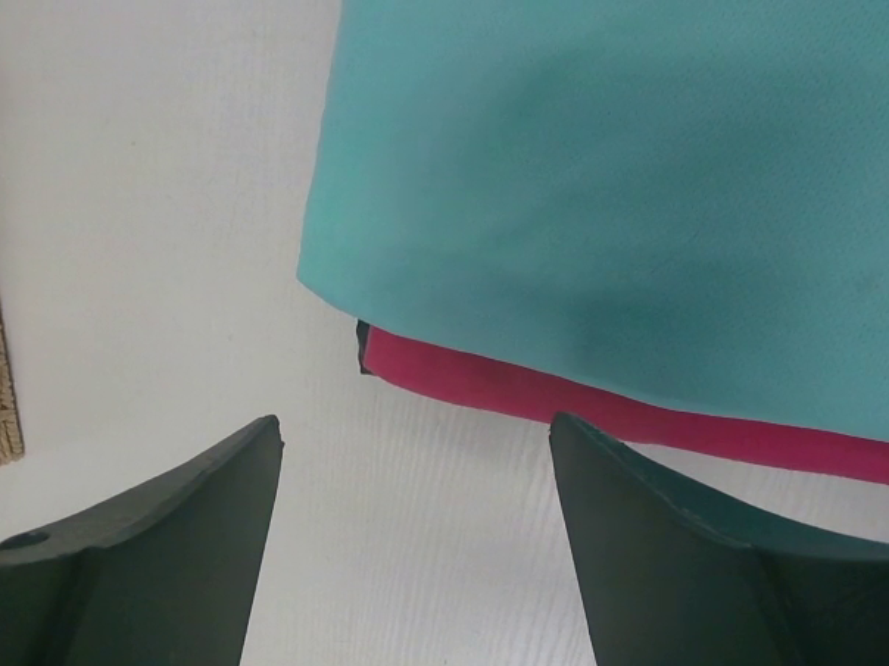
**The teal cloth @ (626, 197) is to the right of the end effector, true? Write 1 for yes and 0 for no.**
1

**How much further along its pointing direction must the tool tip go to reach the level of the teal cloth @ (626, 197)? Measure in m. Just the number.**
0.043

